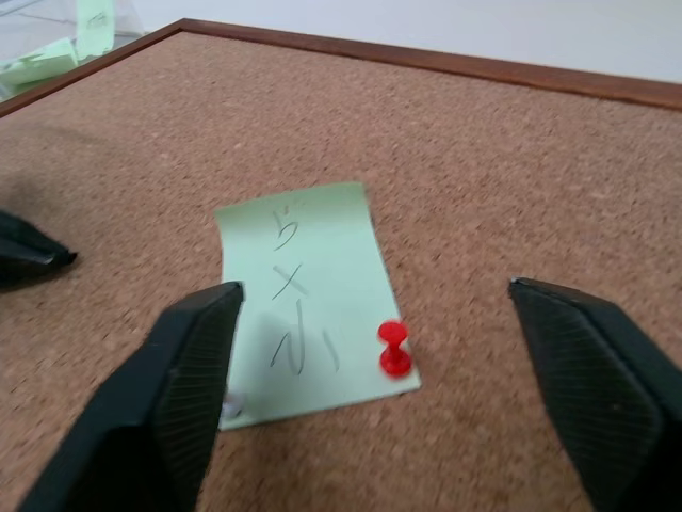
> Straight-line distance, pixel (x=644, y=89) to pixel (x=87, y=104)? (Unit: cm) Leave out the unit.
29.0
> Which object, pixel (x=87, y=104) or pixel (x=672, y=205), has more distance to the camera?
pixel (x=87, y=104)
> how far between pixel (x=550, y=428) and pixel (x=393, y=445)
(Unit: cm) Leave out the unit.
3.3
> Work out how far pixel (x=672, y=205) is from pixel (x=375, y=47). (Unit: cm) Leave out the unit.
17.2
> From this vantage point, how far off is pixel (x=550, y=428)? (Unit: cm) Leave out the unit.
8.8
> Please report the distance between the lens and pixel (x=644, y=89). (Unit: cm) Leave out the unit.
16.7
> Is it pixel (x=20, y=313) or pixel (x=393, y=445) that's farther from the camera?
pixel (x=20, y=313)
> Does the gap between the lens and pixel (x=375, y=47) exceed 11 centimetres? Answer yes or no.
yes
